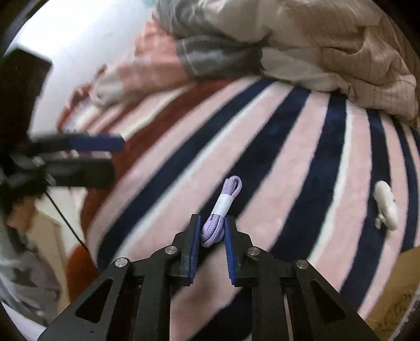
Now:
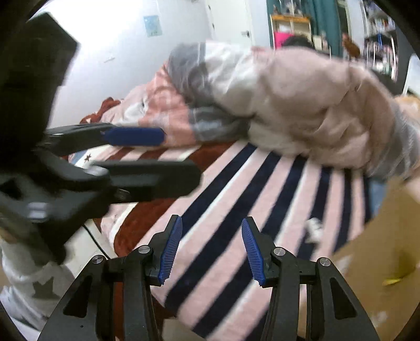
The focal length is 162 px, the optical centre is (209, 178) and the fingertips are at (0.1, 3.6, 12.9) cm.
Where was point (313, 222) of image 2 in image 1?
[387, 189]
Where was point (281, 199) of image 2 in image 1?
[323, 147]
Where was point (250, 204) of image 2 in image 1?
[275, 149]
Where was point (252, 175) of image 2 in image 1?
[272, 110]
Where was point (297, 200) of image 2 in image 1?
[350, 151]
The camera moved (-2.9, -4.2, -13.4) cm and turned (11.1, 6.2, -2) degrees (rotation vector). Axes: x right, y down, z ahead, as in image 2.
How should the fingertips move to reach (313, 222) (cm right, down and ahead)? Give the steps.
Match in image 1: (387, 189)
Lens distortion: too large to triangulate
Depth by eye ≈ 22.0 cm
Right of the camera ≈ 17.1 cm
Down from the camera ≈ 7.2 cm
Offset = (right, down, depth) - fingertips = (17.1, 7.2, 22.0) - (0.1, 3.6, 12.9) = (17.0, 3.6, 9.1) cm
Between the fingers? no
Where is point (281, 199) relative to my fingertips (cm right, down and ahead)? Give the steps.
Match in image 1: (323, 147)
Lens distortion: too large to triangulate
Depth by eye ≈ 29.1 cm
Right of the camera ≈ 14.0 cm
Down from the camera ≈ 4.0 cm
Offset = (right, down, depth) - fingertips = (14.0, 4.0, 29.1) - (0.1, 3.6, 12.9) = (13.9, 0.4, 16.2) cm
Between the fingers? no
